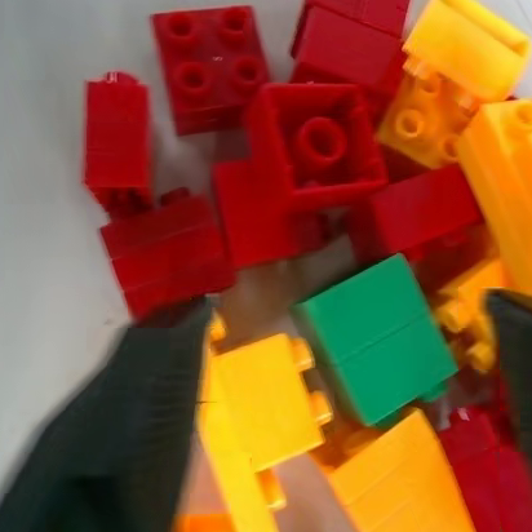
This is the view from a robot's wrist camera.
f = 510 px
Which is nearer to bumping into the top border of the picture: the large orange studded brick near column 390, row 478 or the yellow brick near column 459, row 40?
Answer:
the yellow brick
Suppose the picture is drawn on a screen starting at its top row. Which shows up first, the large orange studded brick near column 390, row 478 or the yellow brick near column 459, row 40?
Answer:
the yellow brick
